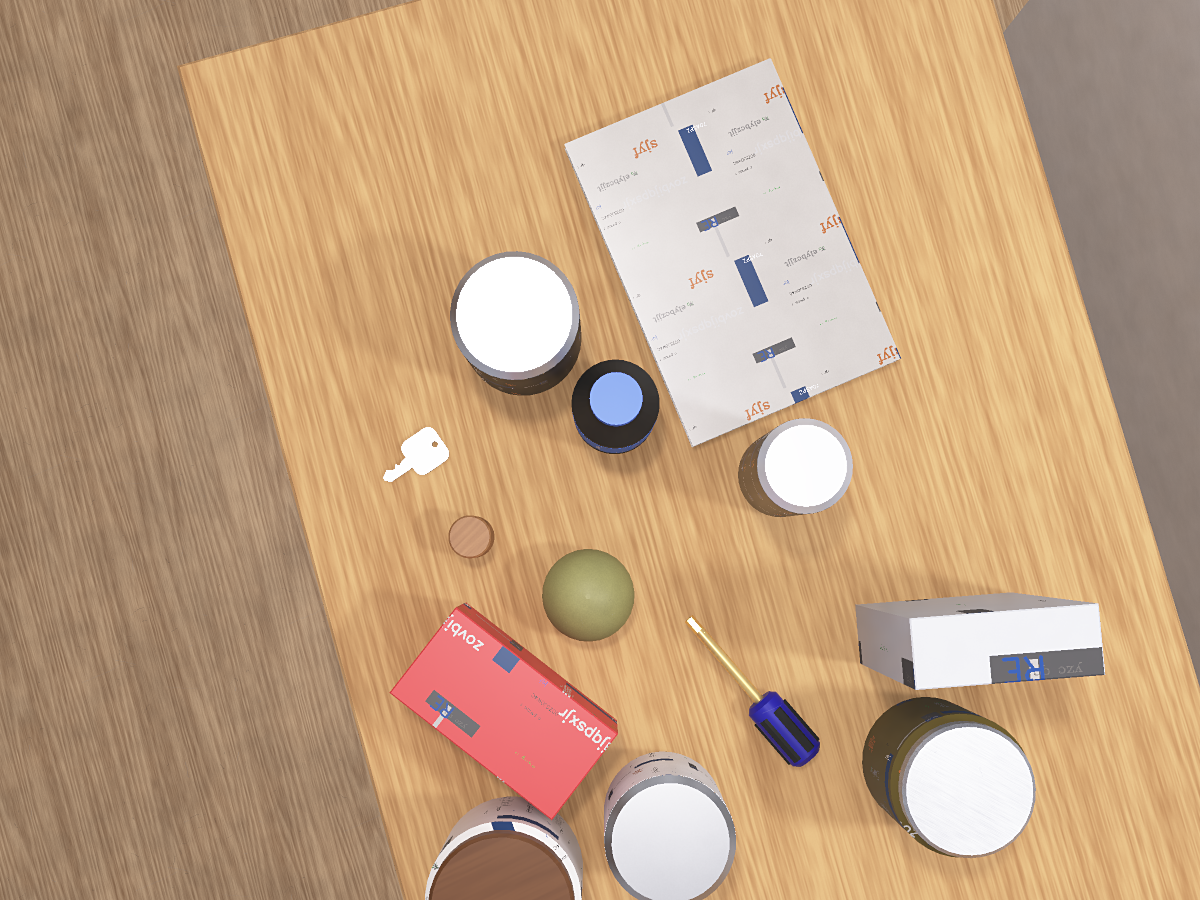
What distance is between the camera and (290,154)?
104.3 cm

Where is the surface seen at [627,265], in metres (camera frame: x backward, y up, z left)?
(-1.026, 0.116, -0.017)

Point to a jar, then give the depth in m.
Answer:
(949,777), 0.898 m

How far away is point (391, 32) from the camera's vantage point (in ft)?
3.437

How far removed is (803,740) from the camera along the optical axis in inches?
39.33

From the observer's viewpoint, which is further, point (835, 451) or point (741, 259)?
point (741, 259)

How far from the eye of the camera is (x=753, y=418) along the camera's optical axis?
3.349 feet

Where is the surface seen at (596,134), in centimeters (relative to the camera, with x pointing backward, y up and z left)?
(-103.1, 19.9, 0.2)

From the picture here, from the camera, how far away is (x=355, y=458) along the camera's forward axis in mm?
1033

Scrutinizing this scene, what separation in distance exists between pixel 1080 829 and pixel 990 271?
35.6 centimetres

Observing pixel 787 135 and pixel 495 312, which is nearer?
pixel 495 312

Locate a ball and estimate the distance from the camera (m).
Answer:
(588, 595), 0.971 m

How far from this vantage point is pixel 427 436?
3.378 ft

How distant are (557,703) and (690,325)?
0.252 meters

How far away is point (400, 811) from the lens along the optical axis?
3.348ft

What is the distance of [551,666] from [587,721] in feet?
0.273

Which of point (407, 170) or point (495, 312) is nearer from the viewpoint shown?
point (495, 312)

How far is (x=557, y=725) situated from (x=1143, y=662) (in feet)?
1.232

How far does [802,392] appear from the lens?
1.022 m
